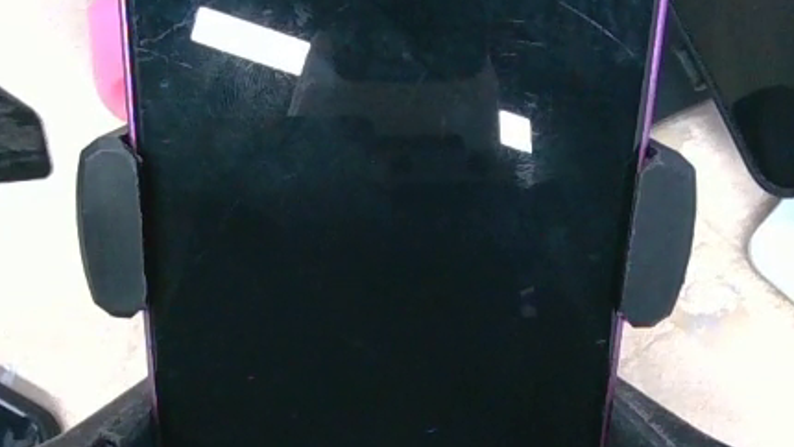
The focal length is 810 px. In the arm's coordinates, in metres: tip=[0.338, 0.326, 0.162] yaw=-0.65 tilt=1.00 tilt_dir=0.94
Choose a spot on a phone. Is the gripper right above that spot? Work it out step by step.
Phone: at (396, 4)
Going straight down, the gripper lands at: (383, 386)
Error right in the picture ≈ 0.004 m
Error up in the picture ≈ 0.048 m
Picture right, in the arm's axes = (cos(yaw), sin(yaw)) = (cos(-0.65), sin(-0.65)) = (0.796, -0.605)
Picture up, in the arm's axes = (-sin(yaw), cos(yaw)) = (0.605, 0.796)
Move = error right × picture right + error up × picture up = 0.004 × (0.796, -0.605) + 0.048 × (0.605, 0.796) = (0.032, 0.036) m
New position = tip + move = (0.338, 0.326) + (0.032, 0.036) = (0.370, 0.362) m
Length of the move = √(0.032² + 0.036²) = 0.048 m
Lined up (within 0.02 m)? 0.048 ≥ 0.02, so no
